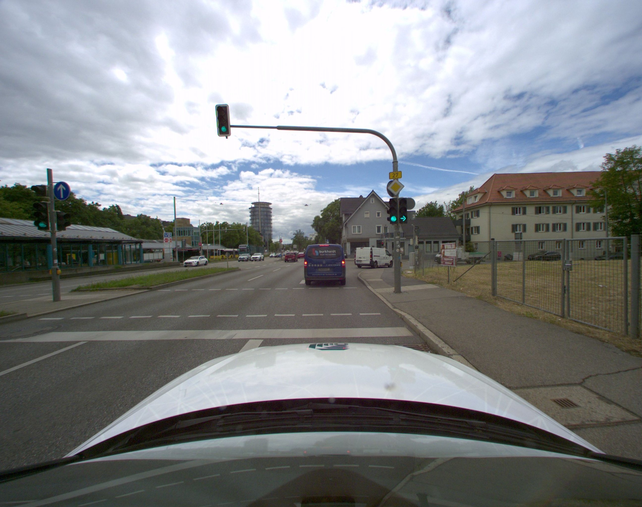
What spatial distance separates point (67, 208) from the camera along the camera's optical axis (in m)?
48.6

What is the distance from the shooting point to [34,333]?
15.4 ft

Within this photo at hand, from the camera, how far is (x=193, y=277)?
526 inches

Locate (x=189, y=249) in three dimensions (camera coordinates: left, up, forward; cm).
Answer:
(2895, 44, 5128)

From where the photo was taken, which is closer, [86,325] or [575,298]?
[86,325]

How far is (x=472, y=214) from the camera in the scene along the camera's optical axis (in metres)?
43.8

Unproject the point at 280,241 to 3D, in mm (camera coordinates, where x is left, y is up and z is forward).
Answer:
(8469, 2008, 45163)

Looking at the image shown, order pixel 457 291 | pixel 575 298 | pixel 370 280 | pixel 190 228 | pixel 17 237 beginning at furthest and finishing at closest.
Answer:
pixel 190 228, pixel 17 237, pixel 370 280, pixel 457 291, pixel 575 298

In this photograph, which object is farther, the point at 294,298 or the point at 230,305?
the point at 294,298

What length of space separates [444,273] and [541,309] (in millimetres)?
7530

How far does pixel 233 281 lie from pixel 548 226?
49645 mm

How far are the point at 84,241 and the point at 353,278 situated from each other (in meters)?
25.2

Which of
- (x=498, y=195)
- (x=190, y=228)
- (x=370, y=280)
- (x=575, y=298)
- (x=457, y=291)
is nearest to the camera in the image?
(x=575, y=298)

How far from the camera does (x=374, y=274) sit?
14599 mm

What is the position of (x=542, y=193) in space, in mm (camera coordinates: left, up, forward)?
(-36494, 9711, 40472)

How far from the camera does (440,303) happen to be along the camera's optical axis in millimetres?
6361

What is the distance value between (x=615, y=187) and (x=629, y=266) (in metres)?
33.0

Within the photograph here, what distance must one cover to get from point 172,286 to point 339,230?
149 ft

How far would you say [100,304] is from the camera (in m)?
7.27

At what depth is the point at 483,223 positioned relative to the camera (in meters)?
40.9

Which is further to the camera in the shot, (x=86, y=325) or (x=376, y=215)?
(x=376, y=215)

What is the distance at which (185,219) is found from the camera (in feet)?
221

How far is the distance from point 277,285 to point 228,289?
6.94 feet
